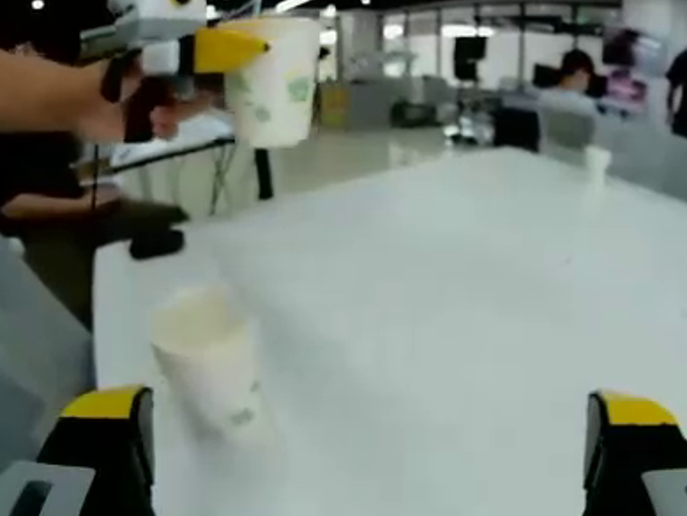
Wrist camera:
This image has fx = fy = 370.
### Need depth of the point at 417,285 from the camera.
Approx. 18.1 in

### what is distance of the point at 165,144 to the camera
Approx. 24.1 in

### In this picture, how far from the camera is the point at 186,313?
Approx. 10.1 in

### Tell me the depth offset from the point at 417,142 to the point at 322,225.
Approx. -165.6 in

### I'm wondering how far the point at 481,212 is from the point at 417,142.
Approx. 177.0 in

